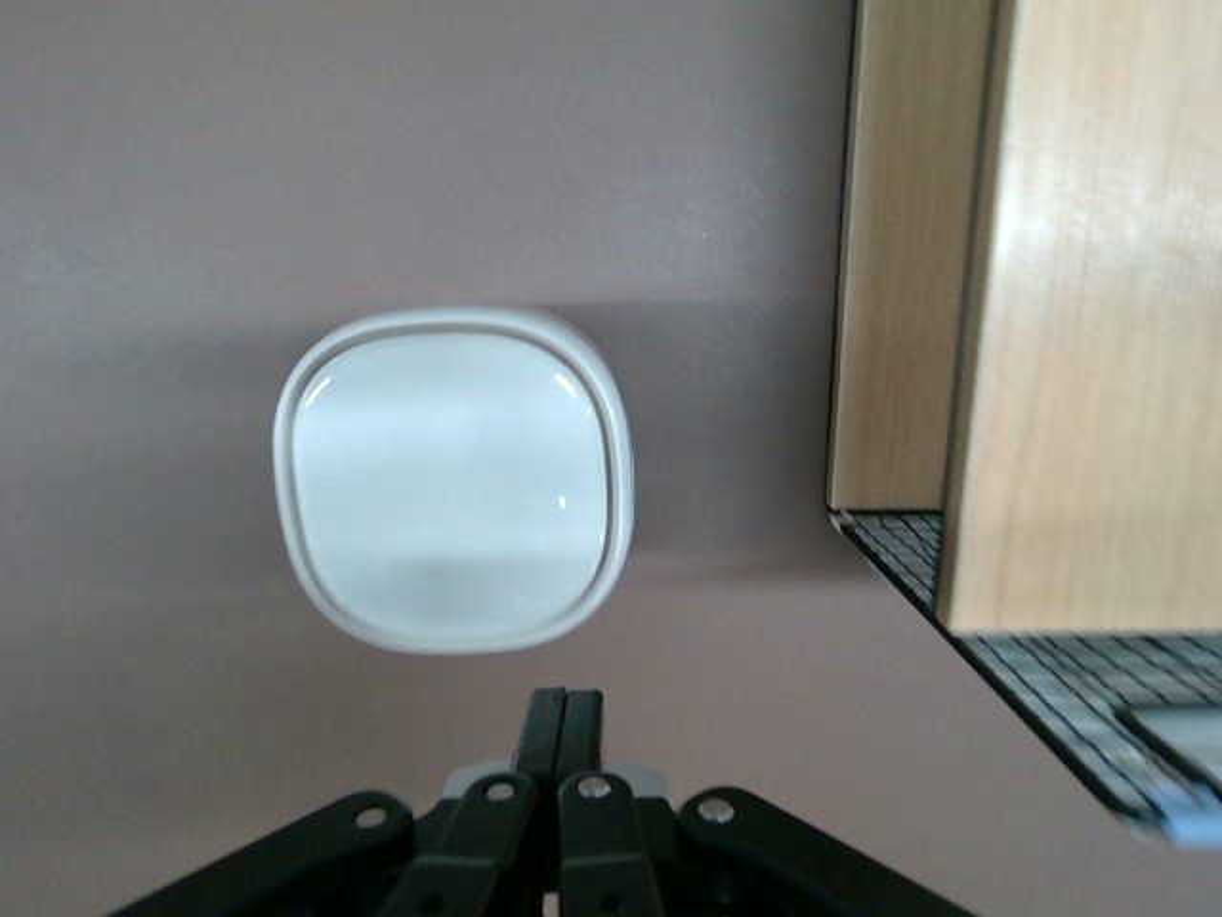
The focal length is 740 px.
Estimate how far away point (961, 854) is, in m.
0.469
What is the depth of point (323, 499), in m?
0.269
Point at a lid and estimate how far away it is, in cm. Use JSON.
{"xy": [455, 453], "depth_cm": 26.8}
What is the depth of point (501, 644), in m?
0.286
